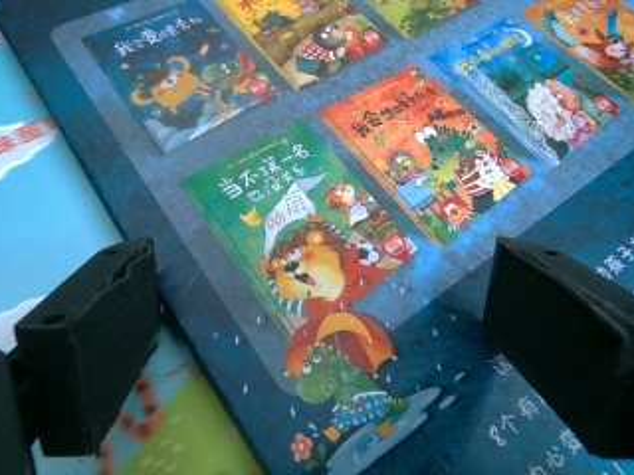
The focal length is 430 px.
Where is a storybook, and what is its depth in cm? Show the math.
Location: (551, 107)
Opposite edges: (471, 34), (587, 139)
Apparent size = √((587 - 471)² + (139 - 34)²) = 156 px
Actual size ≈ 5.2 cm
Depth = focal length × actual size / apparent size = 430 × 5.2 / 156 = 14.3 cm
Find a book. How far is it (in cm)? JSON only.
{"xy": [426, 149], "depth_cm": 12.5}
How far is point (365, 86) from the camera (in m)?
0.134
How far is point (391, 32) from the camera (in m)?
0.146
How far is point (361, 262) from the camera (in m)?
0.109
